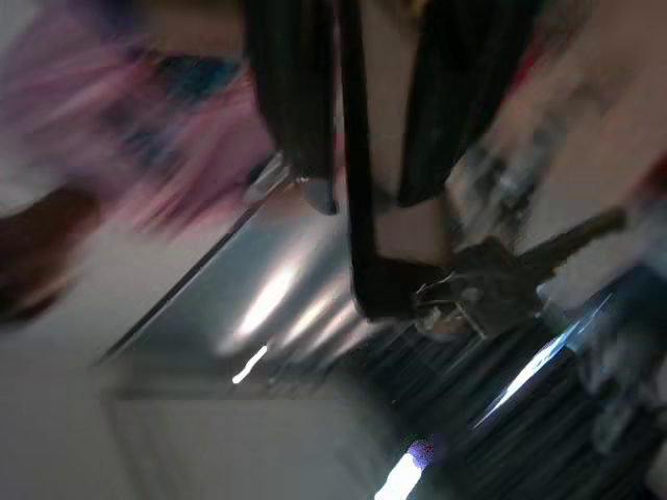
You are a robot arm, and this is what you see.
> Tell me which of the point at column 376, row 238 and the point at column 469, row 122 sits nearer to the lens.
When the point at column 376, row 238 and the point at column 469, row 122 are compared by distance to the camera, the closer is the point at column 469, row 122.
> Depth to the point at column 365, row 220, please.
The point at column 365, row 220 appears at a camera distance of 97 mm.
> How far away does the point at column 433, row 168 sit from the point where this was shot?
The camera sees the point at column 433, row 168 at a depth of 84 mm.
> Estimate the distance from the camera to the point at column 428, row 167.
The z-distance from the camera to the point at column 428, row 167 is 84 mm.
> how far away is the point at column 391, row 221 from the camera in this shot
From the lens, the point at column 391, row 221 is about 100 mm away.
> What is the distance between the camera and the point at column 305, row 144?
Seen from the camera, the point at column 305, row 144 lies at a depth of 80 mm.
